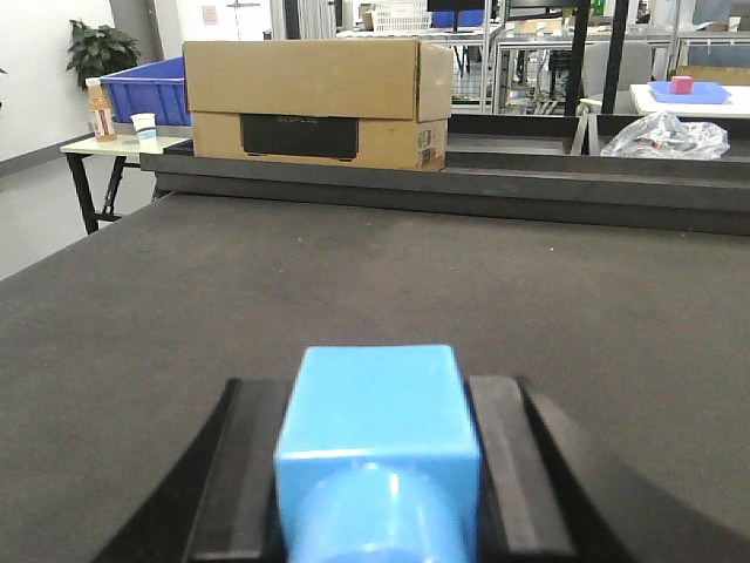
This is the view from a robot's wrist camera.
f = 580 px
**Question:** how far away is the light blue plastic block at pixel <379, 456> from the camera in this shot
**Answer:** 8.6 cm

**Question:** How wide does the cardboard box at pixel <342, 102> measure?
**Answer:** 21.1 cm

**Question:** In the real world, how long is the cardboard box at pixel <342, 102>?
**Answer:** 50.4 cm

